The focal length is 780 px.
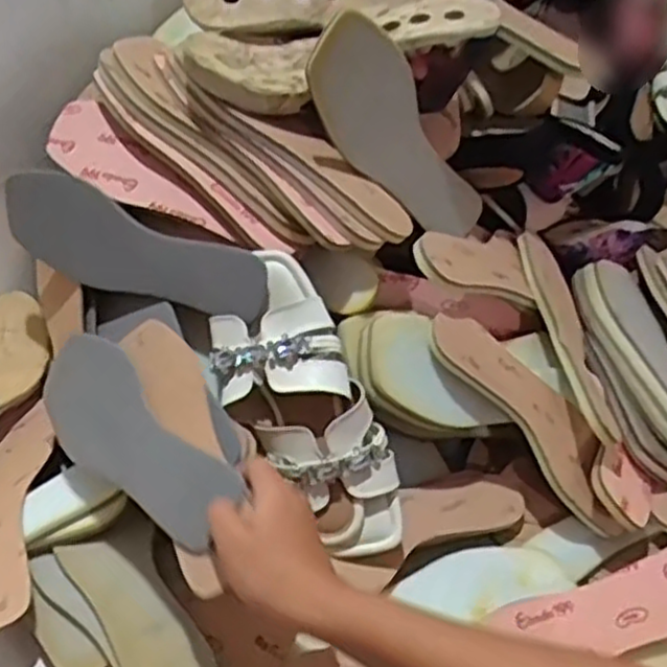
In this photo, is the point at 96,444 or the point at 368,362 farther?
the point at 368,362

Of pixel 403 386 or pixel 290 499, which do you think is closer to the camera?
pixel 290 499

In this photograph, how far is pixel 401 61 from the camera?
1.994ft

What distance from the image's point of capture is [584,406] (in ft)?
2.059

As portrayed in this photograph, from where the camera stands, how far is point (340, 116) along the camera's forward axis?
0.599 meters

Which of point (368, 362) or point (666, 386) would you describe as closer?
point (368, 362)

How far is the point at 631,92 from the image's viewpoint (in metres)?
0.924

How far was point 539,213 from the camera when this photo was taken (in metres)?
0.828

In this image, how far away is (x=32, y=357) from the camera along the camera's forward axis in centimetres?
72.4

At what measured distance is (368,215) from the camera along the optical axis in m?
0.609

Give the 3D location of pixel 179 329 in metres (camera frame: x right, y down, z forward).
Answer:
(-0.124, -0.003, 0.623)

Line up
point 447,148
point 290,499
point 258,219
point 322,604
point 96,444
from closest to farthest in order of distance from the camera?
point 322,604 → point 290,499 → point 96,444 → point 258,219 → point 447,148

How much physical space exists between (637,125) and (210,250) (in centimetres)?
56.3

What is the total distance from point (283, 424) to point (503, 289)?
231 mm

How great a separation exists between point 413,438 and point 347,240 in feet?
0.662

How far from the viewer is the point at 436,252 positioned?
2.033 ft

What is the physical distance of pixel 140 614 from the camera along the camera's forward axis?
0.550 meters

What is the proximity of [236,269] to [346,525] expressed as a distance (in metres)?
0.215

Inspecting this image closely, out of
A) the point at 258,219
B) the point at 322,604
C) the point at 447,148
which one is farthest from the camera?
the point at 447,148

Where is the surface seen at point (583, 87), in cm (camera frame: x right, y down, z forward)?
(27.7, -27.3, 87.4)

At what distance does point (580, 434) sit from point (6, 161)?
1.800 ft

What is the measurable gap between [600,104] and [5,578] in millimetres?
781

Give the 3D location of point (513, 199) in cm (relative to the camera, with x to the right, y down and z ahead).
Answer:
(17.8, -13.2, 77.3)
